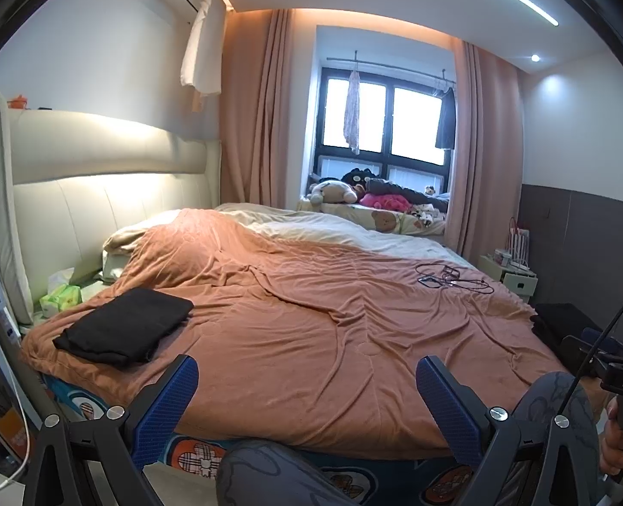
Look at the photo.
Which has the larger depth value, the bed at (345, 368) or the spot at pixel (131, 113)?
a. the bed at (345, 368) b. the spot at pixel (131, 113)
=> b
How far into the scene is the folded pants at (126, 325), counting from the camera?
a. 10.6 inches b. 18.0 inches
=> b
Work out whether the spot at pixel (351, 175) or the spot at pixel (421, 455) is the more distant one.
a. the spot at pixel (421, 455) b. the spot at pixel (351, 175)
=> b
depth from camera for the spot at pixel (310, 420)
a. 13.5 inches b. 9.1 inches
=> a
